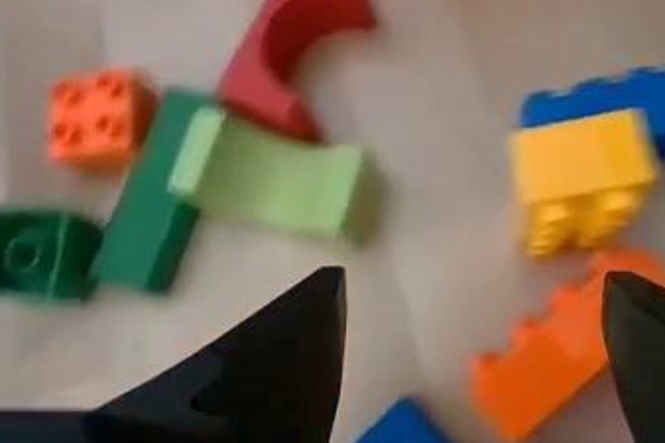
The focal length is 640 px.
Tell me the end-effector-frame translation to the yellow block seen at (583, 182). 34 millimetres to the right; 4 millimetres up; 50 millimetres forward
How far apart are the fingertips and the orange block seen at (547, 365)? 78 millimetres
